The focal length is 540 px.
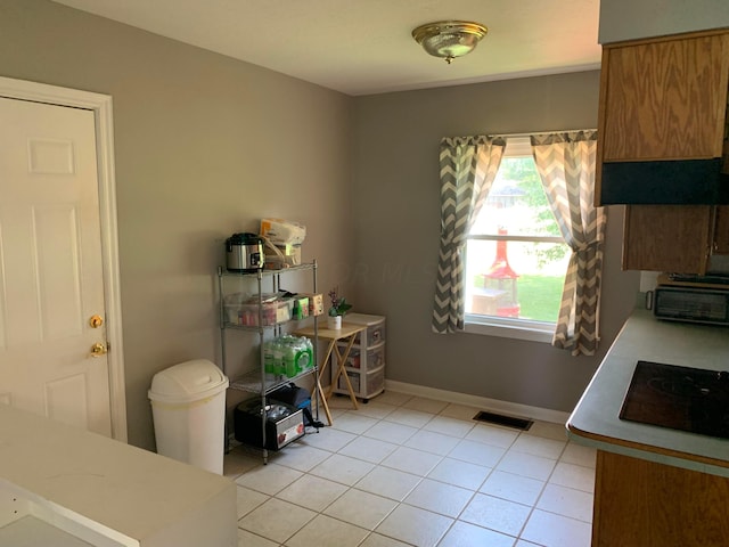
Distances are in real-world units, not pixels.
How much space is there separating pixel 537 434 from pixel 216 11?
3.30 meters

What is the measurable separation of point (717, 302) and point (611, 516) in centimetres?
177

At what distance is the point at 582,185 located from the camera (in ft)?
12.1

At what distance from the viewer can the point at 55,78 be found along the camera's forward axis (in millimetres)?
2477

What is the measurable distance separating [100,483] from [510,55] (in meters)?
3.22

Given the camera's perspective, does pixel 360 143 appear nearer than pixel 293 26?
No

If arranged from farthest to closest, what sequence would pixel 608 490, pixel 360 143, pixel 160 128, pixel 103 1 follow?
pixel 360 143, pixel 160 128, pixel 103 1, pixel 608 490

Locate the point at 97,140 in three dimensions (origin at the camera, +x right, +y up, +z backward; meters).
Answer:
(-1.33, 0.66, -2.68)

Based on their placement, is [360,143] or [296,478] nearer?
[296,478]

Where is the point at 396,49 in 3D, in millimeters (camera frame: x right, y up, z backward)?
(193, 1333, -3205)

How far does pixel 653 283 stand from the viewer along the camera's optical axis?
3.40m

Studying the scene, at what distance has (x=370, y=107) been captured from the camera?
4523 mm

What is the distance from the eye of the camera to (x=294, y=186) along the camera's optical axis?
400 cm

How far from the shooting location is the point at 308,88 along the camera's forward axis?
4.07 metres

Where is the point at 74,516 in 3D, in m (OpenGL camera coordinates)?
(-0.52, -0.44, -0.97)

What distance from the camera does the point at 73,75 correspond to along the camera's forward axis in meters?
2.55

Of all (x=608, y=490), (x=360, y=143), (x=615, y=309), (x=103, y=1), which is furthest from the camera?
(x=360, y=143)

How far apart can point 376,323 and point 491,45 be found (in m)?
2.26

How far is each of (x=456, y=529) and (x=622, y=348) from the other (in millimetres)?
1208

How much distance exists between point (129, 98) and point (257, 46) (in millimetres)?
799

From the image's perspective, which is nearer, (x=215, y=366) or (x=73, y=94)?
(x=73, y=94)

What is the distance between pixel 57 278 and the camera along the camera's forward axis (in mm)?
2539

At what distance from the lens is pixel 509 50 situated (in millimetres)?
3236
